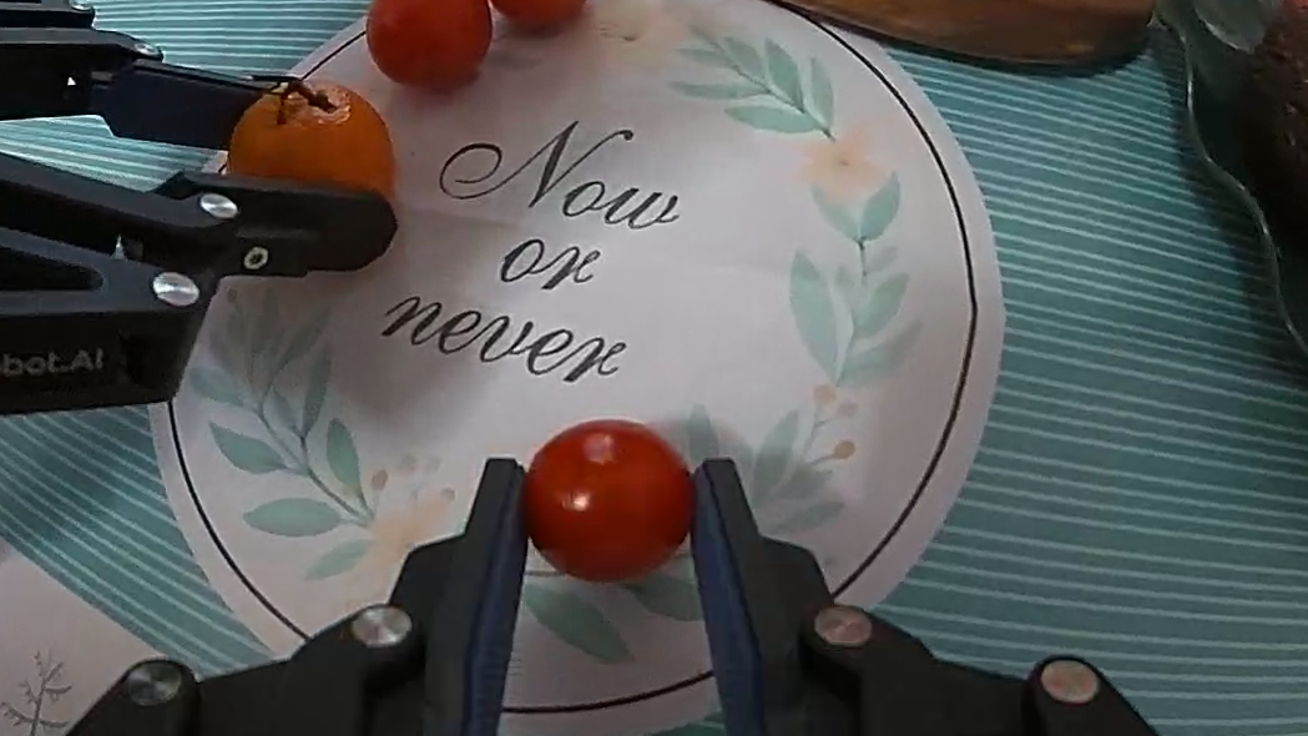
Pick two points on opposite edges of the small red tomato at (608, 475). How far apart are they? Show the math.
Actual size ≈ 2.6 cm
Endpoints: (608, 419), (608, 580)
Apparent size = 580 - 419 = 161 px
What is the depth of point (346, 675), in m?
0.069
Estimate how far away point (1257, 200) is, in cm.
12.0
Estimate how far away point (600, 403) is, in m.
0.150
